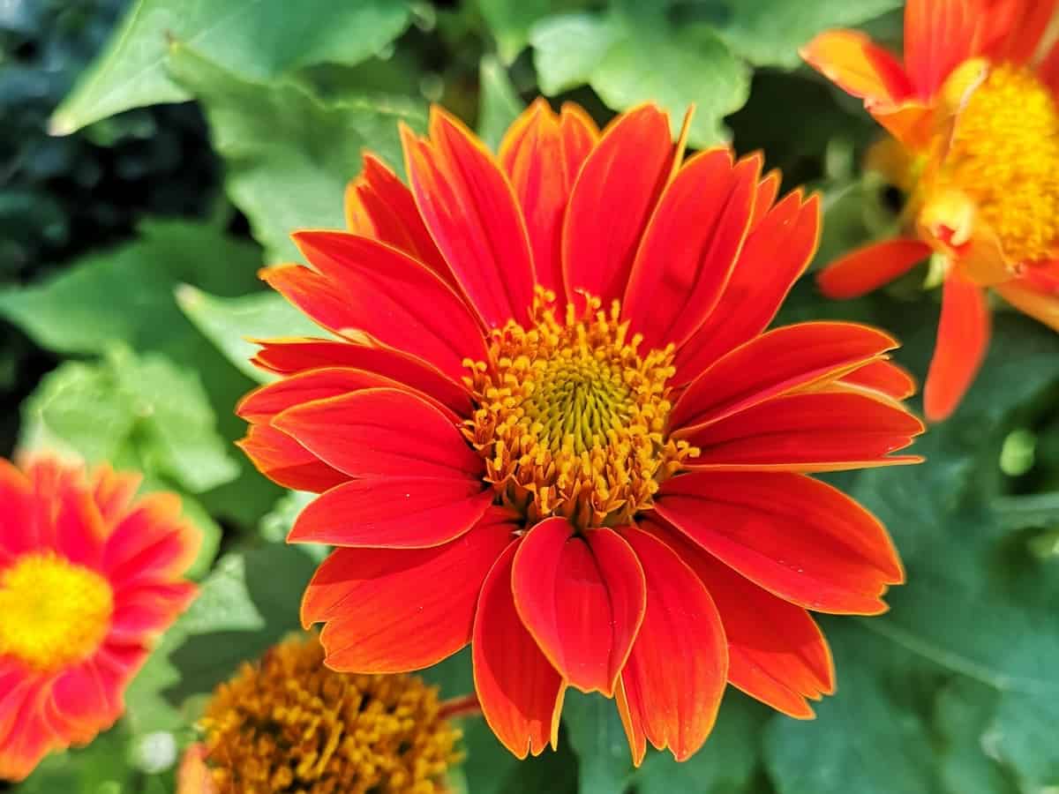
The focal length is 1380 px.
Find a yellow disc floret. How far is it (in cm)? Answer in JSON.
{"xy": [574, 416], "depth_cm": 14.8}
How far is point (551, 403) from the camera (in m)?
0.149
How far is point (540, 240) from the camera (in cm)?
15.1
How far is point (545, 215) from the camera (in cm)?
15.0
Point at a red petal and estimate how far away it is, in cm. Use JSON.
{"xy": [788, 536], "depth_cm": 13.6}
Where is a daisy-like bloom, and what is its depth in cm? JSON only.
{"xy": [577, 429], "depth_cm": 14.8}
